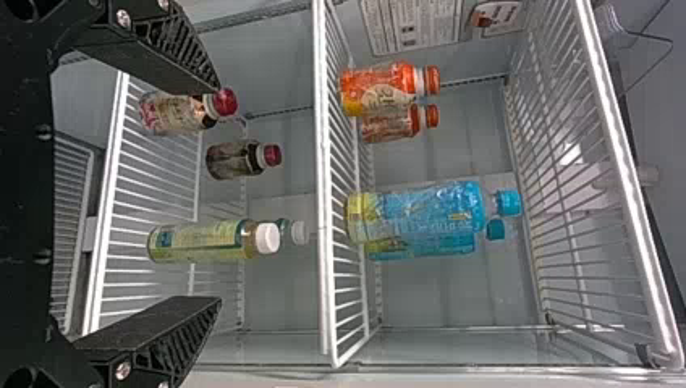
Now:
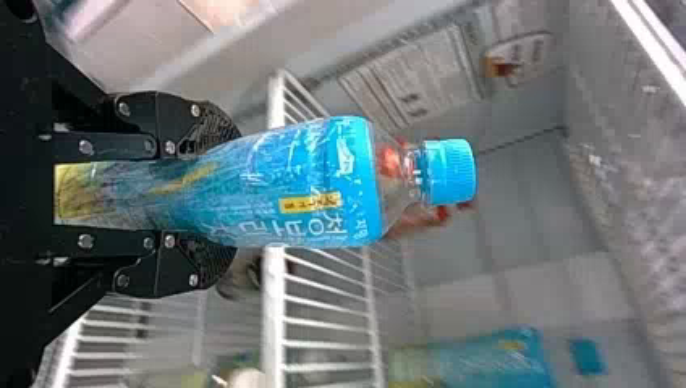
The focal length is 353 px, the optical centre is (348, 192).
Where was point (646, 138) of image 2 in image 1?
[565, 92]
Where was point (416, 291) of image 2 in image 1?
[375, 186]
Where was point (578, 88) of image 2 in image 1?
[528, 49]
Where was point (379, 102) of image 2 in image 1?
[382, 26]
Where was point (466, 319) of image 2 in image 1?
hidden
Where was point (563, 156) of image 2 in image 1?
[500, 99]
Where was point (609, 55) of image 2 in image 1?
[559, 32]
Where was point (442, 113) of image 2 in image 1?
[426, 47]
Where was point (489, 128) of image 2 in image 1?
[454, 66]
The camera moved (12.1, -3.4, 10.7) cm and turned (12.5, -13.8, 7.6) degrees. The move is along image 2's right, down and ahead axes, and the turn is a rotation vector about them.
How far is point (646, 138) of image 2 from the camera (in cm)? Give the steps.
Same point in image 1: (565, 92)
Lens distortion: small
Without the rotation = (565, 92) rotated by (-12.5, 13.8, -7.6) degrees = (675, 123)
Shift in x = 675 − 646 = 29 px
Pixels from centre = 675 − 348 = 327 px
Depth = (focal length × move right − pixels from centre × move ahead) ÷ shift = (353 × 12.1 − 327 × 10.7) ÷ 29 = (4271.3 − 3498.9) ÷ 29 = 772.4 ÷ 29 = 26.6 cm
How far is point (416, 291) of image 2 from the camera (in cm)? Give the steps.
Same point in image 1: (375, 186)
Lens distortion: small
Without the rotation = (375, 186) rotated by (-12.5, 13.8, -7.6) degrees = (470, 256)
Shift in x = 470 − 416 = 54 px
Pixels from centre = 470 − 348 = 122 px
Depth = (focal length × move right − pixels from centre × move ahead) ÷ shift = (353 × 12.1 − 122 × 10.7) ÷ 54 = (4271.3 − 1305.4) ÷ 54 = 2965.9 ÷ 54 = 54.9 cm
